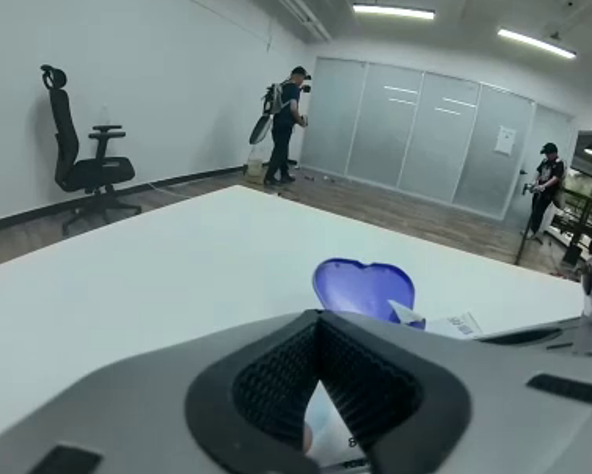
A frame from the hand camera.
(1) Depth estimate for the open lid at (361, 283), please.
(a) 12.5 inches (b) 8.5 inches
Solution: b
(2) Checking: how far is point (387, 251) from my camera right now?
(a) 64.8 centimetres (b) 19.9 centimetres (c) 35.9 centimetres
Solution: c
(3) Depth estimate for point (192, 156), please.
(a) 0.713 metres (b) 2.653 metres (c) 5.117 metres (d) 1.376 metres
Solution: b
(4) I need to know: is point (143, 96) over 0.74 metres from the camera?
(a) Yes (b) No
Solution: a
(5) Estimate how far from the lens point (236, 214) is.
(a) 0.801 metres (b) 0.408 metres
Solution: b
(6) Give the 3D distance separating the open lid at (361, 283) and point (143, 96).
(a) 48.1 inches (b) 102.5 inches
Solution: b
